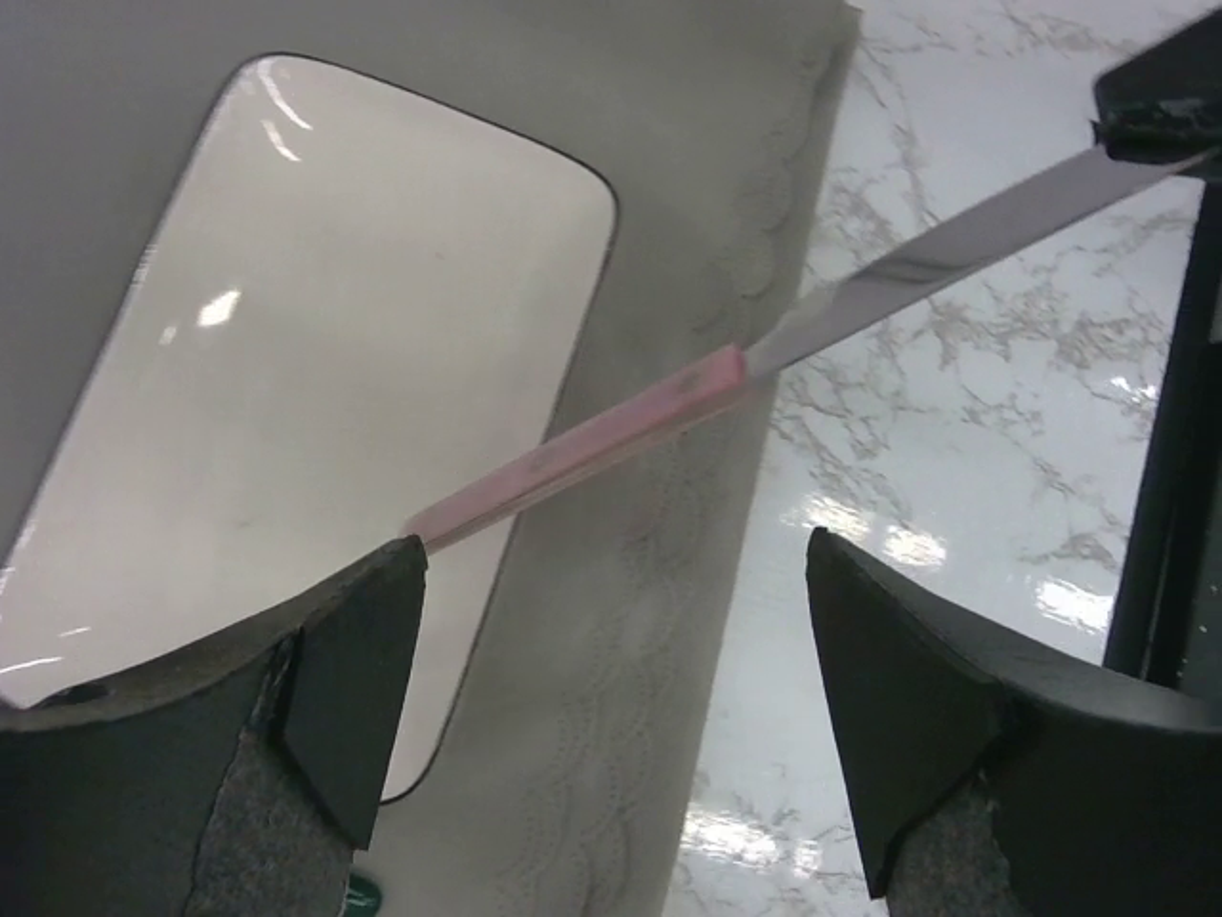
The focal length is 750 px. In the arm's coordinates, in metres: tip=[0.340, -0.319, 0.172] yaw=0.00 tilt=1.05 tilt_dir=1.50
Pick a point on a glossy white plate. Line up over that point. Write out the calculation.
Glossy white plate: at (346, 333)
Going straight down, the gripper lands at: (576, 569)
Error right in the picture ~ -0.089 m
Error up in the picture ~ 0.090 m
Picture right, in the arm's axes = (cos(yaw), sin(yaw)) = (cos(0.00), sin(0.00)) = (1.000, 0.000)
Picture up, in the arm's axes = (-sin(yaw), cos(yaw)) = (0.000, 1.000)
Move = error right * picture right + error up * picture up = -0.089 * (1.000, 0.000) + 0.090 * (0.000, 1.000) = (-0.089, 0.090) m
New position = tip + move = (0.340, -0.319) + (-0.089, 0.090) = (0.251, -0.229) m
Distance to move = sqrt((-0.089)**2 + 0.090**2) = 0.127 m
Lined up before the move (within 0.02 m)? 0.127 >= 0.02, so no
